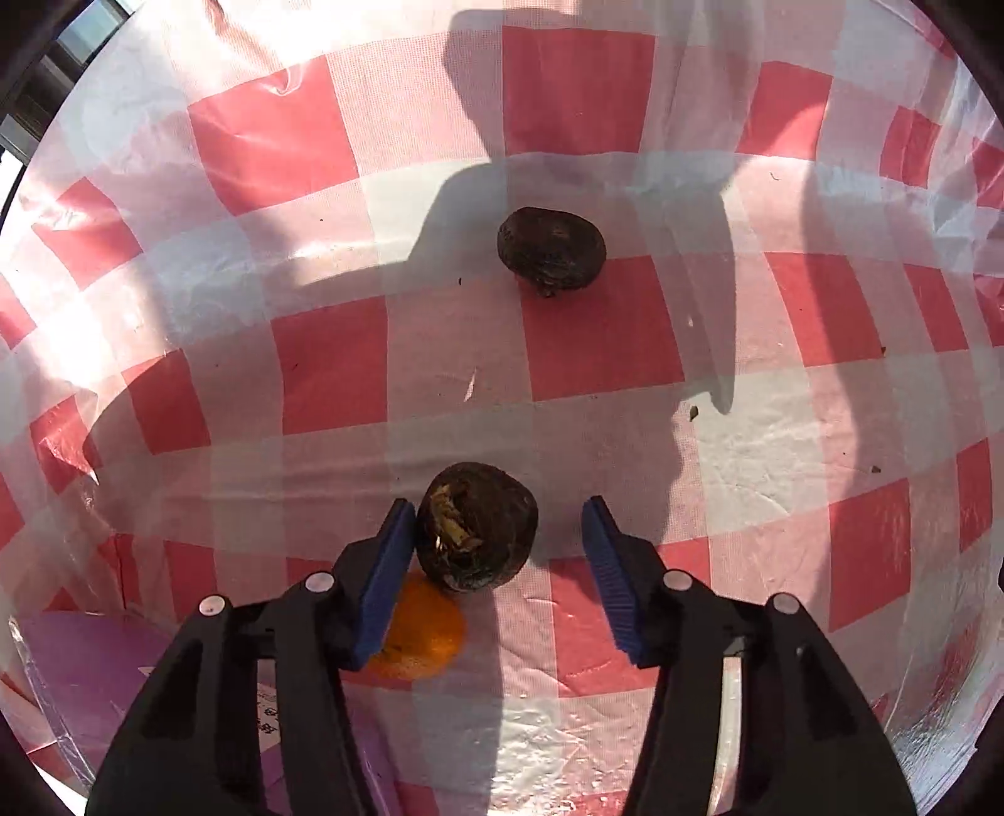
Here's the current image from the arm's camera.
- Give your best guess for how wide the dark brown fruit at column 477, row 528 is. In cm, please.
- 3.7cm
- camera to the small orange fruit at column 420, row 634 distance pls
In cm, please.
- 9.8cm
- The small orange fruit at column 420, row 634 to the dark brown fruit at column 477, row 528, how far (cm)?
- 3.7cm
